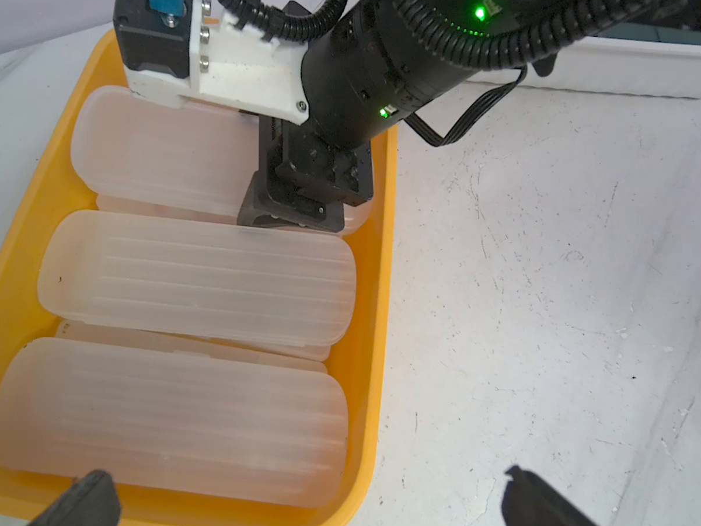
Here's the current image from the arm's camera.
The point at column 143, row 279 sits 283 mm from the camera.
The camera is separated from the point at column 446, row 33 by 149 mm.
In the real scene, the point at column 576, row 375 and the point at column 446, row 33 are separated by 282 mm, point to point.
